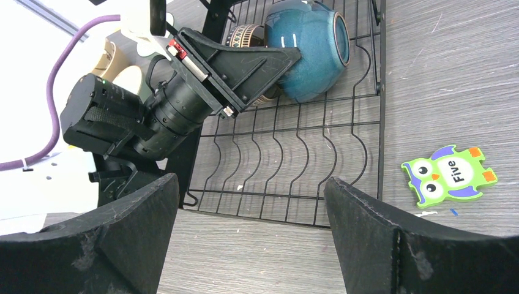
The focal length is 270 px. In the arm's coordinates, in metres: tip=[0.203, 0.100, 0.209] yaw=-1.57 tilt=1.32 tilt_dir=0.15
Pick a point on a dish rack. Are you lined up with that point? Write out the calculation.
Dish rack: pixel (271, 153)
Going straight down, the gripper lands at: (340, 223)
Gap right in the image ~ -0.083 m
Gap up in the image ~ 0.104 m
Image right, in the arm's axes = (cos(yaw), sin(yaw)) = (cos(-1.57), sin(-1.57)) = (0.001, -1.000)
Image up, in the arm's axes = (-sin(yaw), cos(yaw)) = (1.000, 0.001)
Move = gap right * image right + gap up * image up = -0.083 * (0.001, -1.000) + 0.104 * (1.000, 0.001) = (0.104, 0.083) m
New position = tip + move = (0.203, 0.100) + (0.104, 0.083) = (0.307, 0.183) m
Distance to move = sqrt(0.104**2 + 0.083**2) = 0.133 m
Lined up (within 0.02 m)? 0.133 >= 0.02, so no
